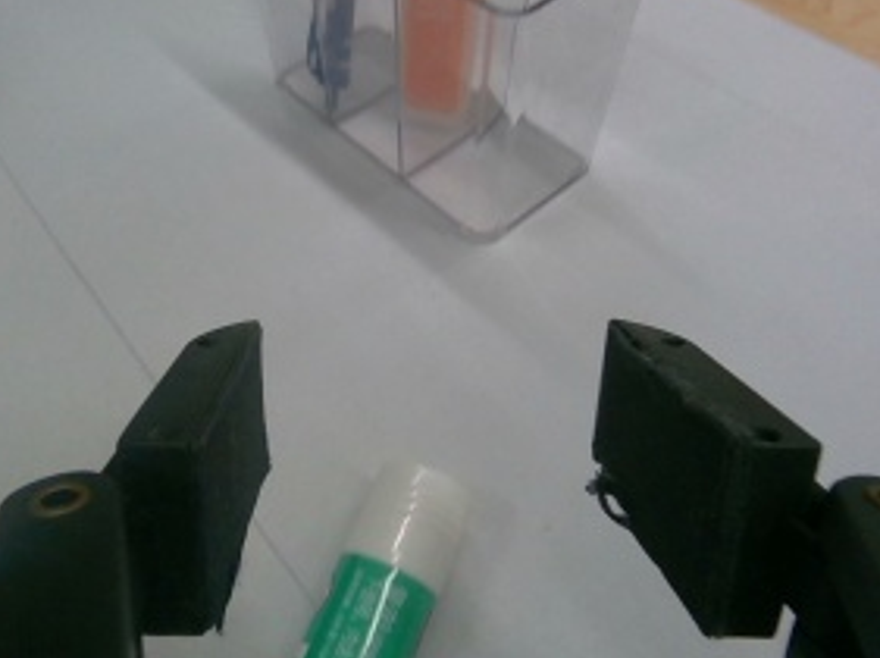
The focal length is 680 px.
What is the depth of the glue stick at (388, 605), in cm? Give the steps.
Physical span ≈ 2.3 cm
Opposite edges: (332, 580), (427, 622)
Span in the image = sqrt((427 - 332)^2 + (622 - 580)^2) = 104 px
Distance from the camera = focal length * physical span / span in the image = 680 * 2.3 / 104 = 15.0 cm
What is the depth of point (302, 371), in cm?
21.2
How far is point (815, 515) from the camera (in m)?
0.070
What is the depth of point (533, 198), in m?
0.234
